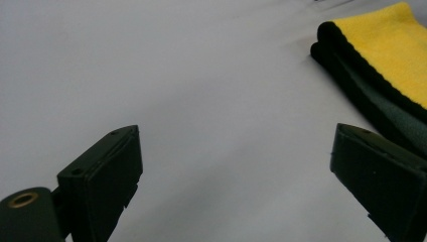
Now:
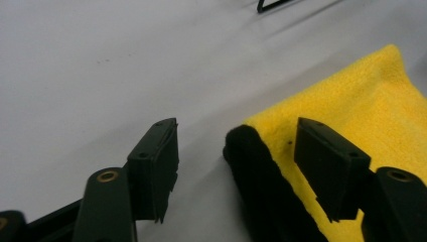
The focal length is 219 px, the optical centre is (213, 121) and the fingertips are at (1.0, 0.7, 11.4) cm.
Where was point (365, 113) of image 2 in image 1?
[390, 34]
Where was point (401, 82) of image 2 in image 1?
[412, 22]
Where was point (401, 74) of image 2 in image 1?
[411, 18]
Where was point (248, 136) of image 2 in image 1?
[334, 27]
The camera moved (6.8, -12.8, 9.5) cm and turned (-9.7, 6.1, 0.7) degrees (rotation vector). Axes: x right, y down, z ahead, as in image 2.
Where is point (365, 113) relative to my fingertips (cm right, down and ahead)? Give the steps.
Same point in image 1: (390, 34)
Lens distortion: small
Corrected for the turn = (390, 34) rotated by (9.7, -6.1, -0.7) degrees = (366, -5)
Shift in y = -5 − 113 = -118 px
Pixels from centre = -5 − 121 = -126 px
Depth = (focal length × move down − pixels from centre × move ahead) / shift = (219 × (-12.8) − (-126) × 9.5) / (-118) = (-2803.2 − (-1197)) / (-118) = -1606.2 / (-118) = 13.6 cm
Right of the camera = (x − centre x) × depth / focal length = (365 − 213) × 13.6 / 219 = 9.4 cm
Down from the camera = (y − centre y) × depth / focal length = (113 − 121) × 13.6 / 219 = -0.5 cm
From the fingertips = (right, down, depth) − fingertips = (9.4, -0.5, 13.6) − (1.0, 0.7, 11.4) = (8.4, -1.2, 2.2) cm
Would the fingertips close on that exact spot? no
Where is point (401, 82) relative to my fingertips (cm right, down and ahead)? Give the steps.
Same point in image 1: (412, 22)
Lens distortion: small
Corrected for the turn = (412, 22) rotated by (9.7, -6.1, -0.7) degrees = (387, -18)
Shift in y = -18 − 82 = -100 px
Pixels from centre = -18 − 121 = -139 px
Depth = (focal length × move down − pixels from centre × move ahead) / shift = (219 × (-12.8) − (-139) × 9.5) / (-100) = (-2803.2 − (-1320.5)) / (-100) = -1482.7 / (-100) = 14.8 cm
Right of the camera = (x − centre x) × depth / focal length = (401 − 213) × 14.8 / 219 = 12.7 cm
Down from the camera = (y − centre y) × depth / focal length = (82 − 121) × 14.8 / 219 = -2.6 cm
From the fingertips = (right, down, depth) − fingertips = (12.7, -2.6, 14.8) − (1.0, 0.7, 11.4) = (11.7, -3.3, 3.4) cm
Would the fingertips close on that exact spot? no
